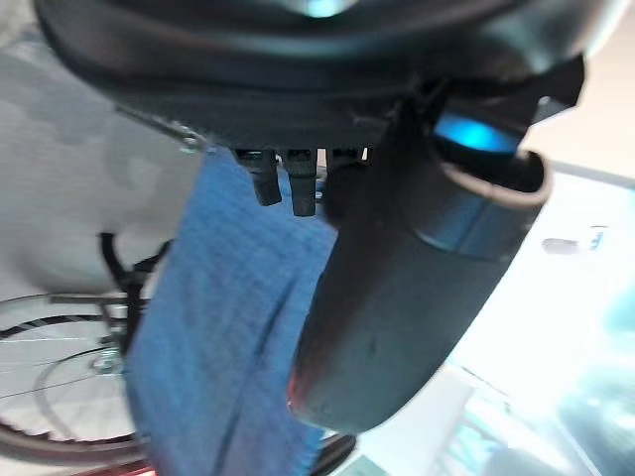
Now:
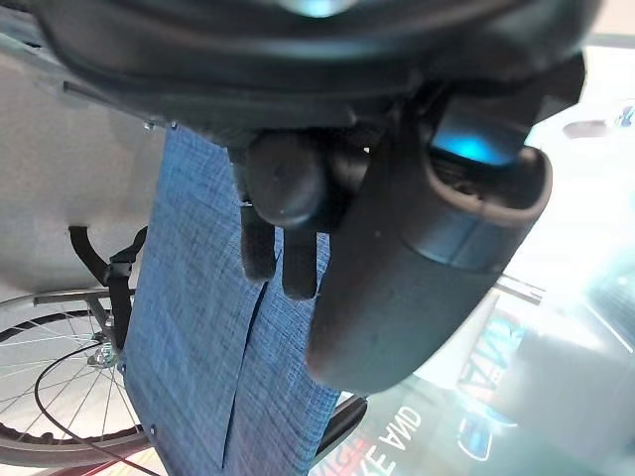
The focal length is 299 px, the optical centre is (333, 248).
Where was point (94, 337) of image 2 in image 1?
[99, 342]
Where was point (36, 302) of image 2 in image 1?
[46, 299]
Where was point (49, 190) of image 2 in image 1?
[98, 200]
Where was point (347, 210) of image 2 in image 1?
on the gripper
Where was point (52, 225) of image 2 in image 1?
[83, 231]
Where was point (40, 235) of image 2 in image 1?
[73, 237]
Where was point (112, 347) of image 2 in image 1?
[116, 353]
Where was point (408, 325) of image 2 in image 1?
on the gripper
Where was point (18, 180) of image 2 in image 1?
[75, 185]
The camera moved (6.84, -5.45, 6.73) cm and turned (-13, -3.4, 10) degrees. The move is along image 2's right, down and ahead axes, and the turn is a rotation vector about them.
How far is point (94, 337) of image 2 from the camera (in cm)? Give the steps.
In image 1: (99, 342)
Lens distortion: small
With the camera's turn undone = (99, 342) rotated by (13, 3.4, -10) degrees = (150, 303)
Parallax in x = 150 - 94 = 56 px
Pixels from centre = 150 - 333 = -183 px
Depth = (focal length · move right - pixels from centre · move ahead) / parallax = (299 · 6.84 - (-183) · 6.73) / 56 = (2045.16 - (-1231.59)) / 56 = 3276.75 / 56 = 58.5 cm
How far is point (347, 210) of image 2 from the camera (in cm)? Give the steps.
In image 1: it moves with the camera, so can't triangulate
Depth by eye ≈ 6.2 cm
